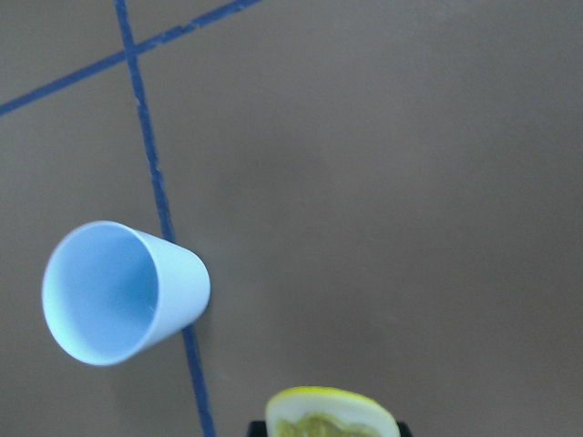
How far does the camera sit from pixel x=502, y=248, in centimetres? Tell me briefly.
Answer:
25.9 cm or so.
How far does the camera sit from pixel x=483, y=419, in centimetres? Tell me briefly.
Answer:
25.1 cm or so.
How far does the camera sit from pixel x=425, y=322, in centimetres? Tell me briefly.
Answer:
26.5 cm or so.
